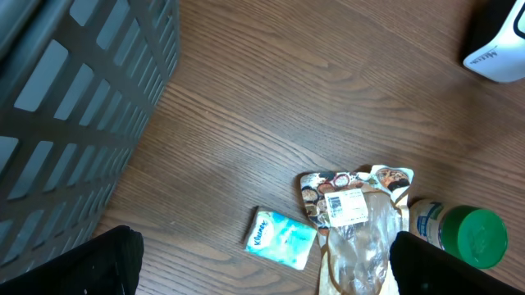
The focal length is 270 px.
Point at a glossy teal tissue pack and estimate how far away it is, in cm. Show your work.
Pixel: (280, 238)
Opposite edges: (250, 227), (309, 249)
Apparent size = √((309 - 250)² + (249 - 227)²) = 63 px
Actual size ≈ 7.6 cm
Distance = focal length · actual size / apparent size = 270 · 7.6 / 63 = 32.6 cm
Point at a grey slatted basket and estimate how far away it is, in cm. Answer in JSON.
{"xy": [90, 54], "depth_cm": 12.7}
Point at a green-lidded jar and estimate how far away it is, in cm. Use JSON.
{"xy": [463, 229], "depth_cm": 28.8}
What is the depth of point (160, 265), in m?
0.314
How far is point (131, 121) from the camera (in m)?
0.248
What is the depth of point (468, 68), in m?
0.398
